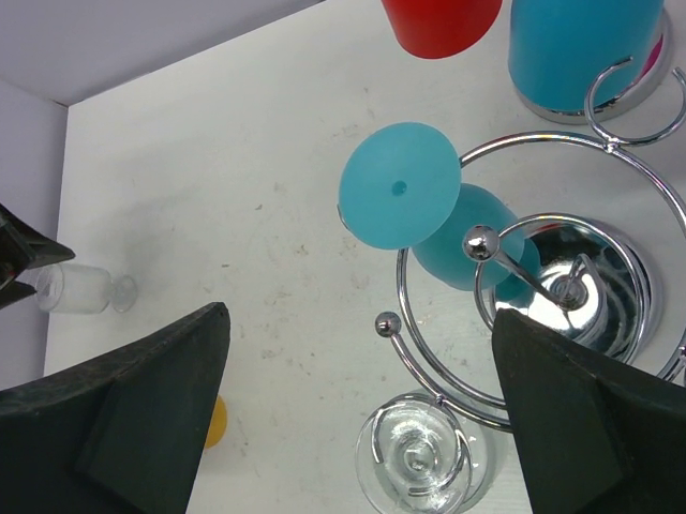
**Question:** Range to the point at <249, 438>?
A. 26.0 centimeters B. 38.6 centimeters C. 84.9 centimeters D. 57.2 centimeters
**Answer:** D

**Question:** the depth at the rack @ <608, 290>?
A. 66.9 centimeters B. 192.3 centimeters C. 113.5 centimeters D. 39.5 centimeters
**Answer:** D

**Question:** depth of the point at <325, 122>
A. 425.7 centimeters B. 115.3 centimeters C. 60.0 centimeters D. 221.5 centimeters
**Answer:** C

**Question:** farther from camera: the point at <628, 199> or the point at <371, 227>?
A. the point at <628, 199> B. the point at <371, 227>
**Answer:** A

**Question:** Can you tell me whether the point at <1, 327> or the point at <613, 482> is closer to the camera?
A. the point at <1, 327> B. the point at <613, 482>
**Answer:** B

